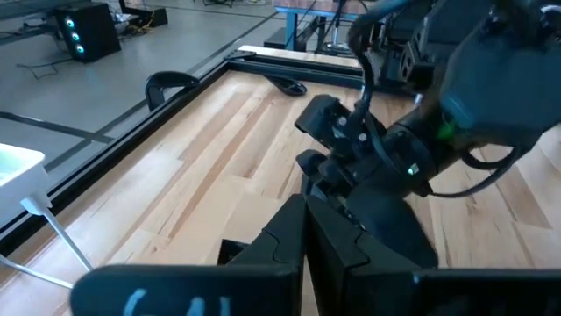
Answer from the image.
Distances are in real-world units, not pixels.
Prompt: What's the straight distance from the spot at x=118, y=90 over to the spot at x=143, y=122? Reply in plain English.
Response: The distance from the spot at x=118, y=90 to the spot at x=143, y=122 is 240 centimetres.

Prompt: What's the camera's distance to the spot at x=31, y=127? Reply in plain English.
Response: The spot at x=31, y=127 lies at roughly 196 centimetres from the camera.

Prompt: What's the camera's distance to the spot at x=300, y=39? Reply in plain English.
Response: From the viewpoint of this photo, the spot at x=300, y=39 is 181 centimetres away.

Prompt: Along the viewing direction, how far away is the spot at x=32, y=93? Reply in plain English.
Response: Judging by eye, the spot at x=32, y=93 is 235 centimetres from the camera.

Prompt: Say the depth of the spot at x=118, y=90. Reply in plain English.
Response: The distance between the camera and the spot at x=118, y=90 comes out to 245 centimetres.

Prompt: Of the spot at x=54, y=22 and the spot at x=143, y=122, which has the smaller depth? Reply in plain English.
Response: Of the two, the spot at x=54, y=22 and the spot at x=143, y=122, the one nearest the camera is the spot at x=143, y=122.

